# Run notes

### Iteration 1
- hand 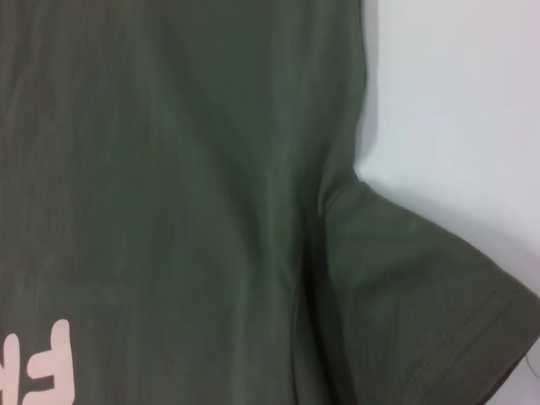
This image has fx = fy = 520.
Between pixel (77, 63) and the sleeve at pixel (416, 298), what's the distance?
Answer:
25.1 centimeters
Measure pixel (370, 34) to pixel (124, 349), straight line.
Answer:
19.3 centimeters
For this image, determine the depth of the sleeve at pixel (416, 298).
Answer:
20.1 centimeters
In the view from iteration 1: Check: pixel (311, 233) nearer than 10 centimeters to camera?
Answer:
no
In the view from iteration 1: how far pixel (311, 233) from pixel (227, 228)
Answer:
4.3 centimeters

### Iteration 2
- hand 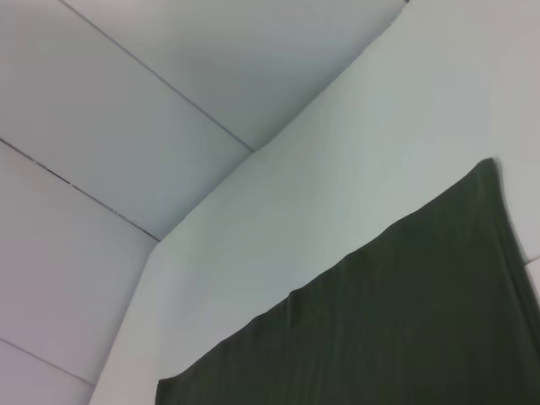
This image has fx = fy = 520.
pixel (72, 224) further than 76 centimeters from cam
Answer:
yes
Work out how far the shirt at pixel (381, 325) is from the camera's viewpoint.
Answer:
44.0 centimeters
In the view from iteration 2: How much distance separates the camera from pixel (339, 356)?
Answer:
46.0 centimeters
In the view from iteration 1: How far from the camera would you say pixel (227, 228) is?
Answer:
24.5 centimeters

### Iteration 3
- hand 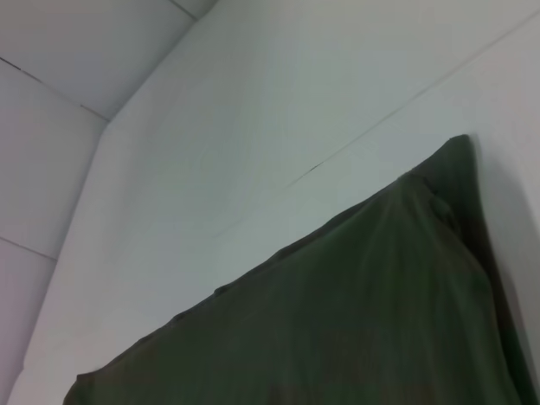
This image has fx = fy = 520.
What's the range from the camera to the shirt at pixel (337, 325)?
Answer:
32.7 centimeters
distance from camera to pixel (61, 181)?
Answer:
113.8 centimeters
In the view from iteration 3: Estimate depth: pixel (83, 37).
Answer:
108.1 centimeters
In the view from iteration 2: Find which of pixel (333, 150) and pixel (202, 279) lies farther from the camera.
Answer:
pixel (202, 279)
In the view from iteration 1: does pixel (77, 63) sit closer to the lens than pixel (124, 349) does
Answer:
no
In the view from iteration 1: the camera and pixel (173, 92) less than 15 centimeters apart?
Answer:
no
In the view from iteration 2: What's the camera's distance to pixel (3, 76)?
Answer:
102.5 centimeters
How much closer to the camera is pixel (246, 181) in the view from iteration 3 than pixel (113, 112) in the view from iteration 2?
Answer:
49.9 centimeters
